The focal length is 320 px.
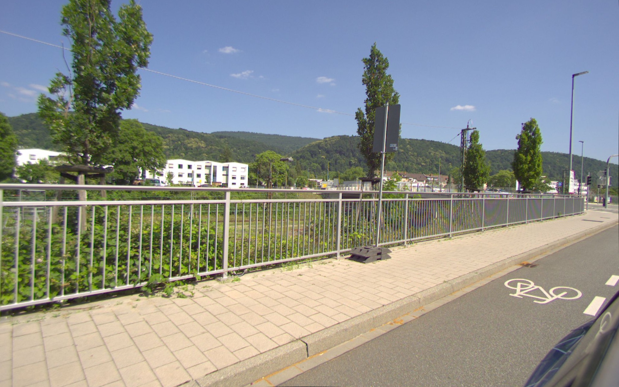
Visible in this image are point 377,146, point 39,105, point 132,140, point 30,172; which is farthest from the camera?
point 132,140

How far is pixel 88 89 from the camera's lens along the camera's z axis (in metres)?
4.62

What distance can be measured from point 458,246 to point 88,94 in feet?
26.5

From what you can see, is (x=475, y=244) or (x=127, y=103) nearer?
(x=127, y=103)

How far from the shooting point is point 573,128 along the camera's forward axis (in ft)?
69.7

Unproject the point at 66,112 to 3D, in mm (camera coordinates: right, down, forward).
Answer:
(-3463, -1084, 4647)

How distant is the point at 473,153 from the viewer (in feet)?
45.4

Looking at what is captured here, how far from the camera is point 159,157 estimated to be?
249 ft

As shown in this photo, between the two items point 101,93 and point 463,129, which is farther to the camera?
point 463,129

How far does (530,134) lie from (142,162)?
73.1 m

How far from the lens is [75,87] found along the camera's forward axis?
4584mm

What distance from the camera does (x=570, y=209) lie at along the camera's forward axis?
1960 centimetres

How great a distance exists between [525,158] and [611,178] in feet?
73.7

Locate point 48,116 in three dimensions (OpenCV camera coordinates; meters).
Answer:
(-3.74, -1.02, 4.65)

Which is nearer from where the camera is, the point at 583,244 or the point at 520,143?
the point at 583,244

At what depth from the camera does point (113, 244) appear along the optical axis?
14.2ft

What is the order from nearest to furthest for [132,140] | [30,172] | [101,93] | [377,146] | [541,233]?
1. [101,93]
2. [377,146]
3. [541,233]
4. [30,172]
5. [132,140]

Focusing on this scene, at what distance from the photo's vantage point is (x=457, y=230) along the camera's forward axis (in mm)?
10267

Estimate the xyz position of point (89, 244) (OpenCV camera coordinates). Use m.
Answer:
(-3.17, 0.78, 4.69)

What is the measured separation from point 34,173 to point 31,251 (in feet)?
252

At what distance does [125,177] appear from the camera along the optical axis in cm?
7046

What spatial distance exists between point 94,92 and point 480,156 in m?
14.0

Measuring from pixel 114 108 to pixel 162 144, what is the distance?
8032 centimetres
